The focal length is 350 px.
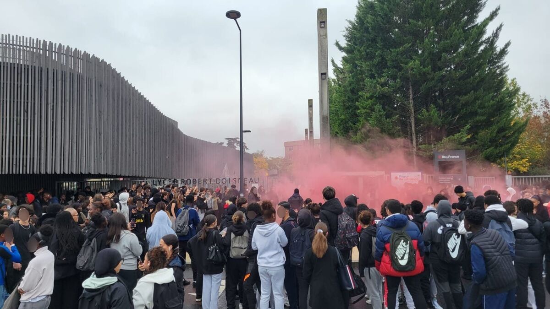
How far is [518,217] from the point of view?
568 cm

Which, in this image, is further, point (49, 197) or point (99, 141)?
point (99, 141)

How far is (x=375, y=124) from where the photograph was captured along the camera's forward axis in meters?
23.8

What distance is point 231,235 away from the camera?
5.66m

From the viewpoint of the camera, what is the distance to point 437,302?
239 inches

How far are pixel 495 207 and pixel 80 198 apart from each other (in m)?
12.1

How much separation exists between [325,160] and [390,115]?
322 inches

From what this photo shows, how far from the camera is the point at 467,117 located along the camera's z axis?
76.5 feet

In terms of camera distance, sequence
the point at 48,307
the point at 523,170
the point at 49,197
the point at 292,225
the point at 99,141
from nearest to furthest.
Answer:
the point at 48,307
the point at 292,225
the point at 49,197
the point at 99,141
the point at 523,170

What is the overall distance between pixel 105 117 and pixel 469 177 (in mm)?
18699

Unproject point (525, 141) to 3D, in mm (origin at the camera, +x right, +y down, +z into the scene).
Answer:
(24750, -1311, 34312)

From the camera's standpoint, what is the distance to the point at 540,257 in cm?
530

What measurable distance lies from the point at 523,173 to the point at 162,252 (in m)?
40.1

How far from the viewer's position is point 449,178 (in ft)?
57.5

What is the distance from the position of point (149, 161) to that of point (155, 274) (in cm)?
2190

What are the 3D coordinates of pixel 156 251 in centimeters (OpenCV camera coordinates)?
(-119, 97, 349)

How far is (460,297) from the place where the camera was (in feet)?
17.0

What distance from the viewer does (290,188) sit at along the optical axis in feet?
74.0

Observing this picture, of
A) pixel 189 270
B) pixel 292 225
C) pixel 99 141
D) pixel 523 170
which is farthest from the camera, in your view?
pixel 523 170

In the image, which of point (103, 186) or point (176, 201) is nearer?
point (176, 201)

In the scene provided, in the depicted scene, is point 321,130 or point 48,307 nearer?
point 48,307

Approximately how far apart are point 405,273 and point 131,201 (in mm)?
7143

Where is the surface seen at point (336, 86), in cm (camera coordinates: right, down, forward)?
(591, -655, 3334)
